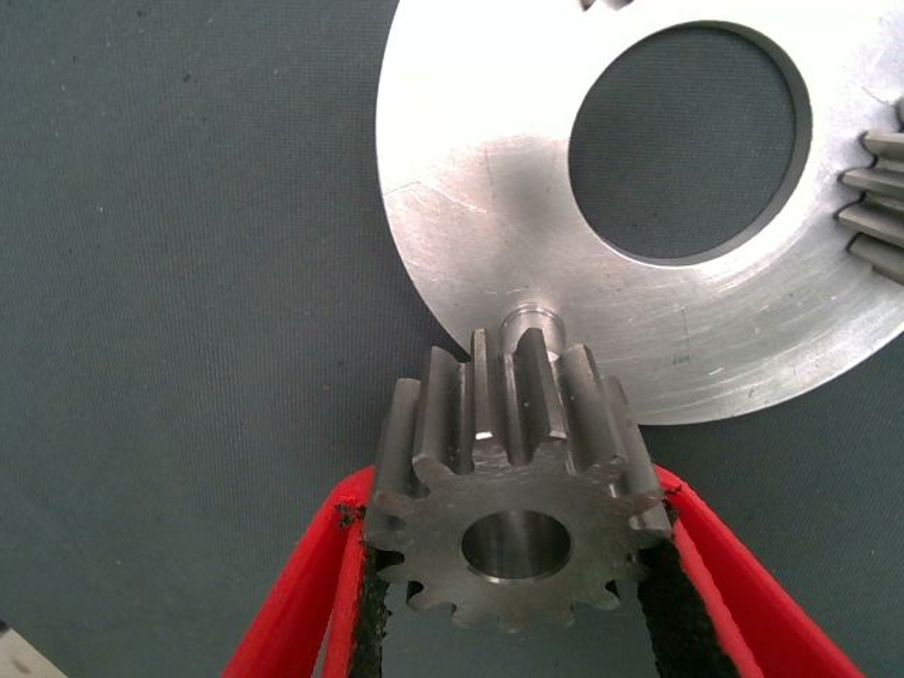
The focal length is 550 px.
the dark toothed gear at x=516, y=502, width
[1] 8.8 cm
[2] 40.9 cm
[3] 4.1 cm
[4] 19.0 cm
3
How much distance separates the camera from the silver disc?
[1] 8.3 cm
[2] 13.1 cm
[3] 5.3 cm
2
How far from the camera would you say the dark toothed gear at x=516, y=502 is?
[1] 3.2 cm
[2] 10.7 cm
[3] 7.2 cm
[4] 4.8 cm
3
